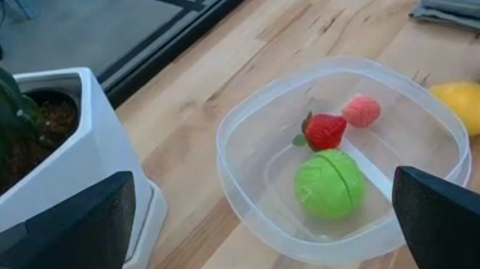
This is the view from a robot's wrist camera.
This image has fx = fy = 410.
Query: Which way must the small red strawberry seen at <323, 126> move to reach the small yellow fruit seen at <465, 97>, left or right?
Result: right
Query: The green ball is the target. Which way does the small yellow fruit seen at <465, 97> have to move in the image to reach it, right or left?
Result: left
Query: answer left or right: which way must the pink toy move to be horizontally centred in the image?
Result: left
